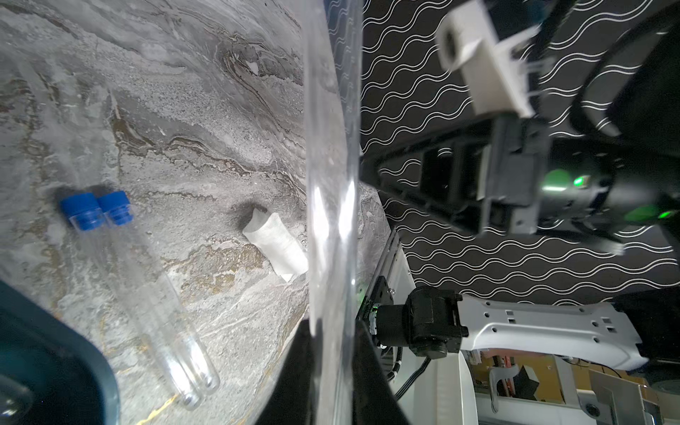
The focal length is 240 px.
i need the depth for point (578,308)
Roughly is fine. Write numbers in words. thirty-three centimetres
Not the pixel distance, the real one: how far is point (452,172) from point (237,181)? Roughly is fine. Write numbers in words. twenty-one centimetres
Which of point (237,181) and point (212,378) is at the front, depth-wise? point (212,378)
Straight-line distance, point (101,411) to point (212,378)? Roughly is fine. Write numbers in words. eleven centimetres
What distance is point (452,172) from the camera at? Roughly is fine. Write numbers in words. seventeen centimetres
